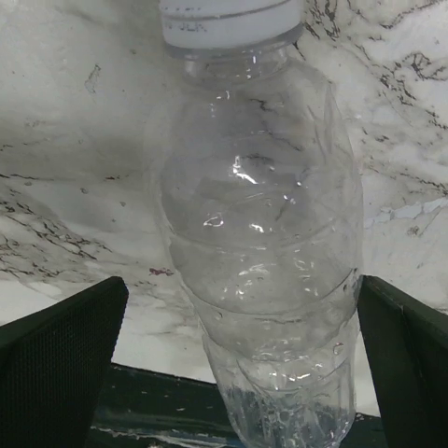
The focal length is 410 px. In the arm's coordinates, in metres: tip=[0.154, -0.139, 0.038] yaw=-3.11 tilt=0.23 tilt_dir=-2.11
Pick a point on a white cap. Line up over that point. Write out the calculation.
White cap: pixel (205, 23)
Where the gripper would land: (236, 266)
Gap right in the picture ≈ -0.005 m
Gap up in the picture ≈ 0.080 m
Picture right, in the arm's axes = (cos(yaw), sin(yaw)) = (cos(-3.11), sin(-3.11)) = (-1.000, -0.032)
Picture up, in the arm's axes = (-sin(yaw), cos(yaw)) = (0.032, -1.000)
Move = gap right × picture right + gap up × picture up = -0.005 × (-1.000, -0.032) + 0.080 × (0.032, -1.000) = (0.008, -0.080) m
Target = tip + move = (0.154, -0.139) + (0.008, -0.080) = (0.162, -0.219) m
Length of the move = √(0.008² + (-0.080)²) = 0.080 m
Lined up before the move (within 0.02 m)? 0.080 ≥ 0.02, so no
